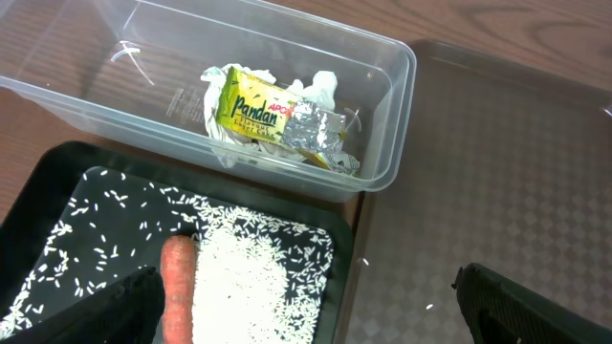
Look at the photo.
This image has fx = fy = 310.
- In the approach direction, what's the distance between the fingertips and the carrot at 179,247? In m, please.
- 0.131 metres
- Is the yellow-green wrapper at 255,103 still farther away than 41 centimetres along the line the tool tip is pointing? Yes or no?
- no
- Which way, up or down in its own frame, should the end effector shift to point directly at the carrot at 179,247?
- down
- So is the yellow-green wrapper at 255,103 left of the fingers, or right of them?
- left
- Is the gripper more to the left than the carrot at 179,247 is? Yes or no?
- no
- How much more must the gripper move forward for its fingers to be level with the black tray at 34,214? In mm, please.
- 145 millimetres
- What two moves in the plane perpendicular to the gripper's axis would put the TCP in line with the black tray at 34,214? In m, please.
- 0.229 metres to the left, 0.073 metres down
